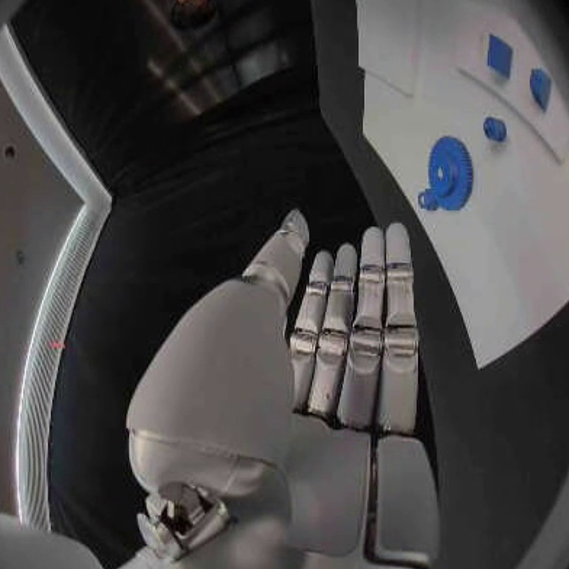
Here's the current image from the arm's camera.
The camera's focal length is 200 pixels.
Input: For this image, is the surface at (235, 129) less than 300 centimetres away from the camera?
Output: yes
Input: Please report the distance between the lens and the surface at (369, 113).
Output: The range from the camera to the surface at (369, 113) is 28.4 centimetres.
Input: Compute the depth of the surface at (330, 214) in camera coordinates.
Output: The depth of the surface at (330, 214) is 89.6 centimetres.
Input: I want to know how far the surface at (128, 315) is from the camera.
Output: The surface at (128, 315) lies at roughly 87.0 centimetres from the camera.
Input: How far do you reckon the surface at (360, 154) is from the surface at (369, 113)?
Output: Measured point to point, the surface at (360, 154) and the surface at (369, 113) are 9.4 centimetres apart.
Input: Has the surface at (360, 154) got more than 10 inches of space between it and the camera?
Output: yes
